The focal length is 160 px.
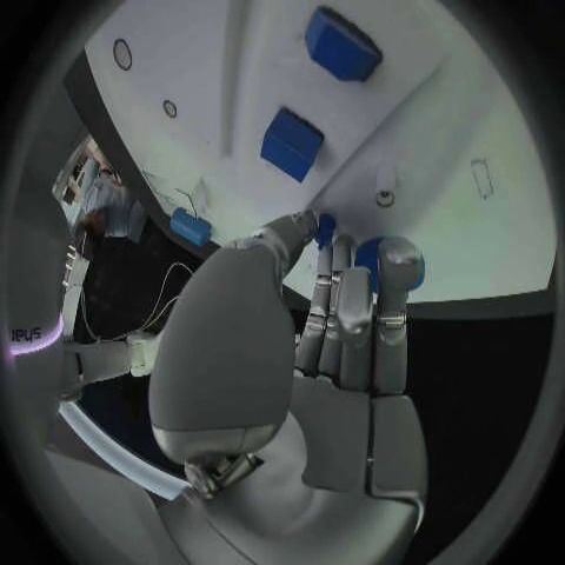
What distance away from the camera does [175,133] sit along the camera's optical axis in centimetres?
8.1

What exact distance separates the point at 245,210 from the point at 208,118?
0.09 metres

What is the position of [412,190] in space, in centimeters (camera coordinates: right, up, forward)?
(6.8, 3.9, 6.3)

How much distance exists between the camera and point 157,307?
0.52 meters

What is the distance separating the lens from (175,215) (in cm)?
20.2

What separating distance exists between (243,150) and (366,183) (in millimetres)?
78

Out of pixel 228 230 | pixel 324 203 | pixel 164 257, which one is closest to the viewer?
pixel 324 203

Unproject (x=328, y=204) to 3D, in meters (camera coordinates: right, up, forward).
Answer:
(0.031, 0.043, 0.103)

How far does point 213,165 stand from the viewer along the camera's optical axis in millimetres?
110

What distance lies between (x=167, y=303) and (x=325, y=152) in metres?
0.69

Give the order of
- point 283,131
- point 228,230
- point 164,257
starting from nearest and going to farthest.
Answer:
point 283,131 < point 228,230 < point 164,257

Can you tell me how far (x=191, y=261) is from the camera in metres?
0.60

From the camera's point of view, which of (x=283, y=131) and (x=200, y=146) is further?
(x=200, y=146)

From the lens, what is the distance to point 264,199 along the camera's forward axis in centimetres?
12.6

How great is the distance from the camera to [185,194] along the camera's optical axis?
0.426ft

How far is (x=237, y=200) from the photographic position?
0.14m

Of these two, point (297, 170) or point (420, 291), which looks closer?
point (297, 170)

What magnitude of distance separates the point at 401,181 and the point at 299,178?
0.06 metres

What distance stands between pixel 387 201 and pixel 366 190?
2.3 cm

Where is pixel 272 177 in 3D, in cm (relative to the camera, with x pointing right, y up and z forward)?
(-0.8, 5.7, 9.9)

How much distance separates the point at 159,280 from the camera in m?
0.53

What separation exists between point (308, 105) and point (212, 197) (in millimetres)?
138

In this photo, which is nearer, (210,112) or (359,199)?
(210,112)
